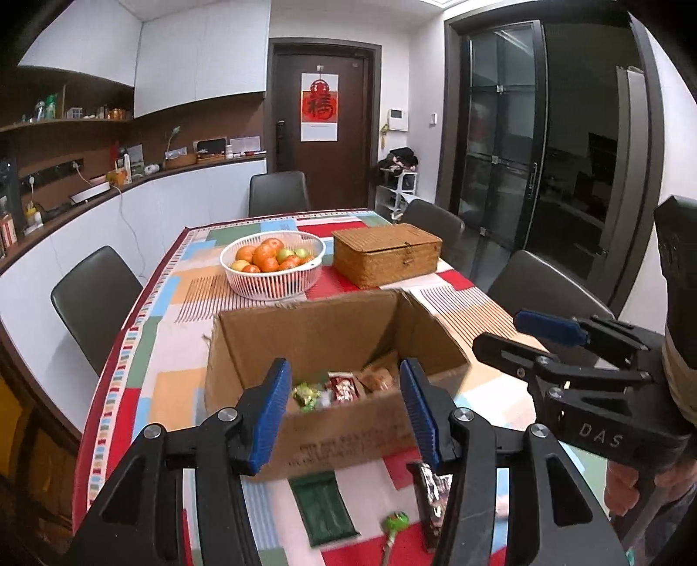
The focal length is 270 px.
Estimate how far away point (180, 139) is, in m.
1.53
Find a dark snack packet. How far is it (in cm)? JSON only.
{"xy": [431, 492], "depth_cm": 22.3}
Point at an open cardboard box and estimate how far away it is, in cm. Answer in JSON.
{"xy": [314, 331], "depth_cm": 31.9}
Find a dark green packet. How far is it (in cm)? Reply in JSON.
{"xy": [323, 510], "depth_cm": 21.4}
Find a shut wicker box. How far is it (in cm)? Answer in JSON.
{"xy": [386, 253], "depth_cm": 57.5}
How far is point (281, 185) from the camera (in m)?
1.56
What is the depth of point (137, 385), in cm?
32.7
